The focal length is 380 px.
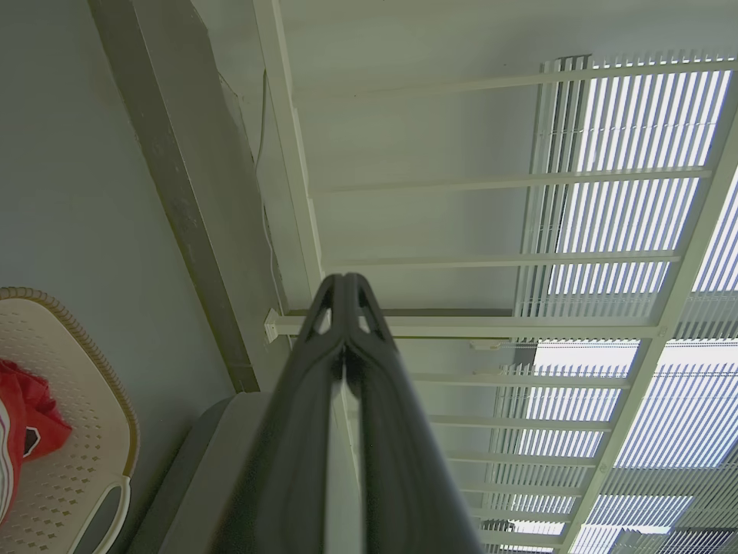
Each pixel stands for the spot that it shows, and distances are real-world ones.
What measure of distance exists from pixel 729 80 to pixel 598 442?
105.2cm

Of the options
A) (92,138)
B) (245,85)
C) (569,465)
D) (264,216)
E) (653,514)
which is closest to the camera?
(92,138)

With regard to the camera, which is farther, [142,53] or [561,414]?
[561,414]

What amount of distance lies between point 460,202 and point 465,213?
36 mm

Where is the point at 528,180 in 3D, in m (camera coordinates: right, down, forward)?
(0.368, -0.226, 0.897)

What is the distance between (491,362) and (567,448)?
42.3 cm

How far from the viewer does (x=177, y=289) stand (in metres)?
0.76

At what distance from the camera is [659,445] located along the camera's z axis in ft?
4.43

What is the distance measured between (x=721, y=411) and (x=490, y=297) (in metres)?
0.83

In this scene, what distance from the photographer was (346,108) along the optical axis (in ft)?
3.06

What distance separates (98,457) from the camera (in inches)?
16.92

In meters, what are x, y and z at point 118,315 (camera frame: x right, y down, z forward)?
(-0.426, 0.067, 0.593)

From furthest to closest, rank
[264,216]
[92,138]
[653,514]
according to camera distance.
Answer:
1. [653,514]
2. [264,216]
3. [92,138]

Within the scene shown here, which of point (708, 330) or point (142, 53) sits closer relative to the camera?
point (142, 53)

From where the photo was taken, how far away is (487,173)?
3.213ft

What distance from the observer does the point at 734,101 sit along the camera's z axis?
71.9 centimetres

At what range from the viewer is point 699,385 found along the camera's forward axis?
1.20 metres

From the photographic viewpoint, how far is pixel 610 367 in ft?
3.66

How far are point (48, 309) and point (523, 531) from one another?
1773mm

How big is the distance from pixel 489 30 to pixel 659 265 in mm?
698

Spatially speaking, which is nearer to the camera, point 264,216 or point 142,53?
point 142,53

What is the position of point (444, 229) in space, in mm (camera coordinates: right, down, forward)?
(212, -136, 1081)

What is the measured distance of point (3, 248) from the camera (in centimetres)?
40.2
